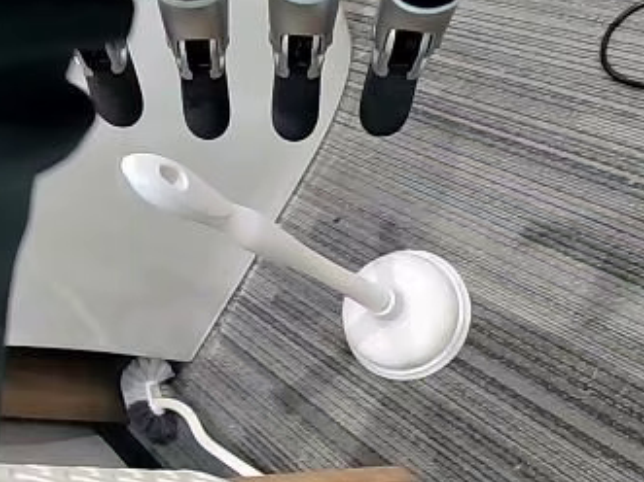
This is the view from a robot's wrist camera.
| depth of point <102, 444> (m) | 0.725 |
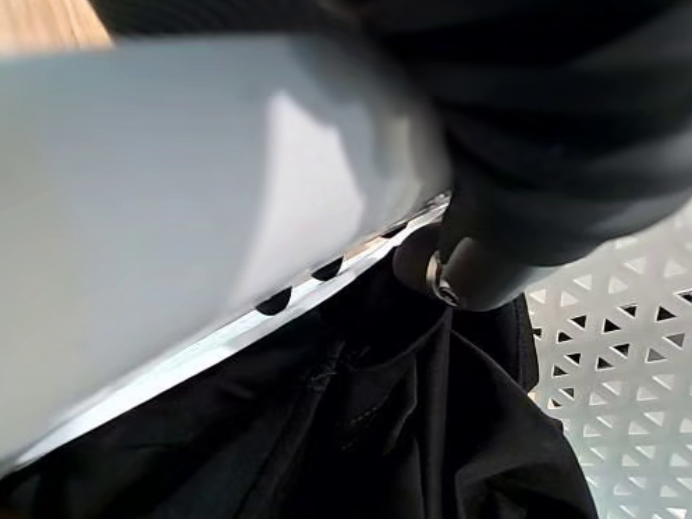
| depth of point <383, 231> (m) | 0.074 |
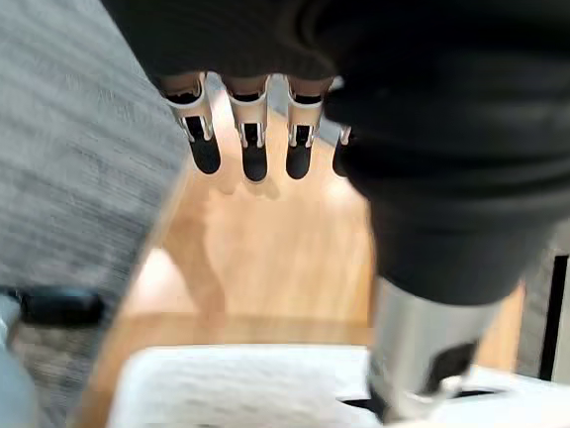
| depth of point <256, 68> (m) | 0.079 |
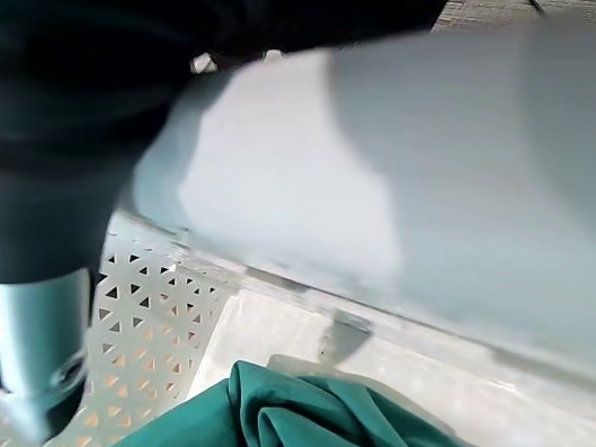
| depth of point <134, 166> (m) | 0.084 |
